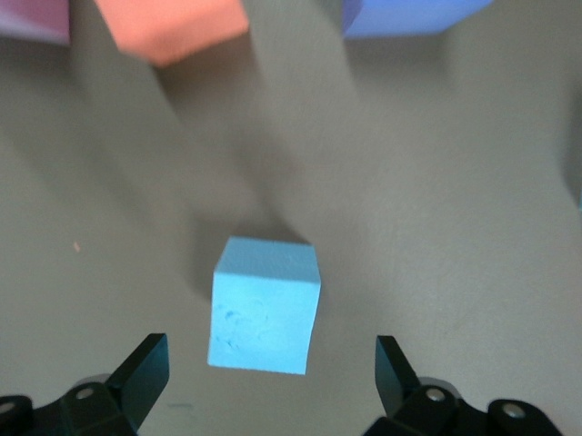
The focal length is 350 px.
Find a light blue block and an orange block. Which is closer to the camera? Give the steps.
Light blue block: at (267, 282), depth ~ 18.9 cm
Orange block: at (158, 31), depth ~ 15.7 cm
Depths: 15.7 < 18.9
Closer: orange block
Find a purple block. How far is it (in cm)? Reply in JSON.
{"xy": [35, 20], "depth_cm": 18.1}
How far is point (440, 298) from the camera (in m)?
0.264
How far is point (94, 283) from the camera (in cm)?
25.5
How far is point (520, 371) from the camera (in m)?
0.284
